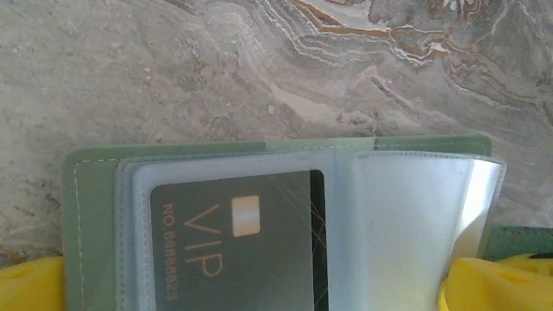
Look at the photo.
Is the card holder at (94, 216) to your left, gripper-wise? Yes
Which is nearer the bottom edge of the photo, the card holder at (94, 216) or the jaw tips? The jaw tips
